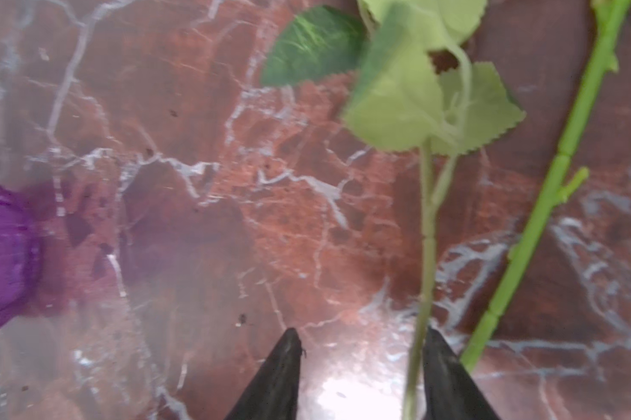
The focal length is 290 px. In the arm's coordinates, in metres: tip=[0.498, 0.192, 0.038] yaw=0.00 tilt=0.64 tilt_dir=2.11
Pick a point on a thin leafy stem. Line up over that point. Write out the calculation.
Thin leafy stem: pixel (427, 238)
Where the gripper would land: (383, 312)
Error right in the image ≈ 0.018 m
Error up in the image ≈ 0.029 m
Image right, in the arm's axes = (cos(yaw), sin(yaw)) = (cos(0.00), sin(0.00)) = (1.000, 0.000)
Image up, in the arm's axes = (-sin(yaw), cos(yaw)) = (0.000, 1.000)
Move = error right × image right + error up × image up = 0.018 × (1.000, 0.000) + 0.029 × (0.000, 1.000) = (0.018, 0.029) m
Goal = tip + move = (0.498, 0.192) + (0.018, 0.029) = (0.516, 0.221) m
Length of the move = √(0.018² + 0.029²) = 0.034 m
Lined up before moving (within 0.02 m)? 0.034 ≥ 0.02, so no
